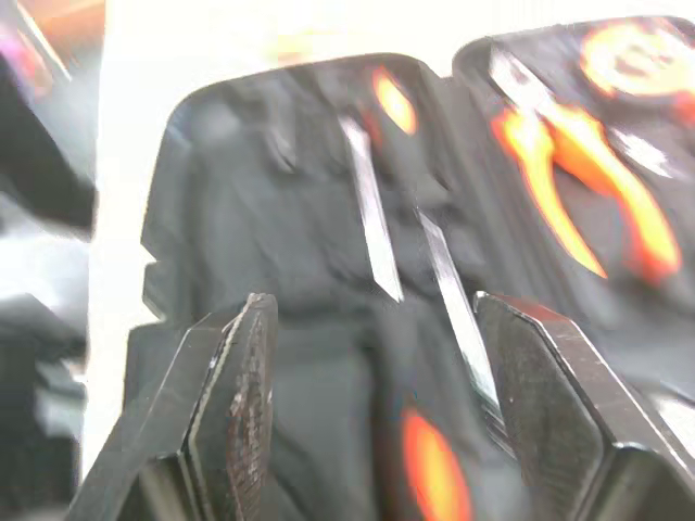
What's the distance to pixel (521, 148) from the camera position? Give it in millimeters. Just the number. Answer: 195
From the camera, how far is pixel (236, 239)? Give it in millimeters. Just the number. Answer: 195
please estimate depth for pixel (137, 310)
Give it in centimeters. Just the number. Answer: 19.7
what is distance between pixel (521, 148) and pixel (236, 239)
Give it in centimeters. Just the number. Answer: 13.7
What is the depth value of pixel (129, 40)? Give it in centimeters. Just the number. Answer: 31.4
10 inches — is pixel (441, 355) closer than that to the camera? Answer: Yes
